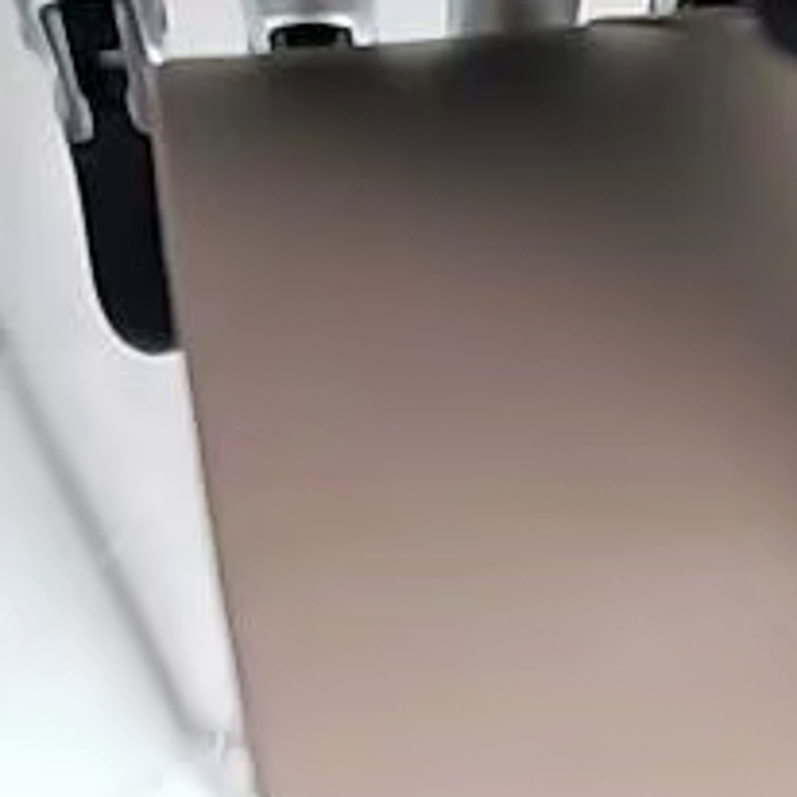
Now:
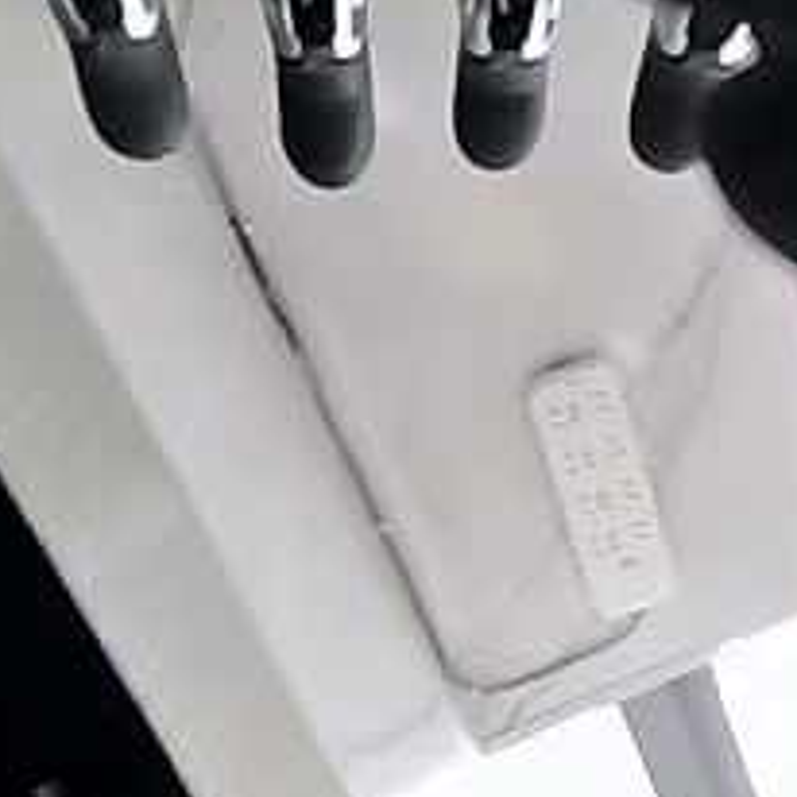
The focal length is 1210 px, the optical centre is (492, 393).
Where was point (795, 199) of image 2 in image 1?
on the gripper
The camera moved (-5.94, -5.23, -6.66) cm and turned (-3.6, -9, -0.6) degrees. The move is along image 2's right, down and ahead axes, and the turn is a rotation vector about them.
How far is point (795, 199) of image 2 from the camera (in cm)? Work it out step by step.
Match in image 1: it moves with the camera, so can't triangulate
Estimated depth ≈ 6.7 cm
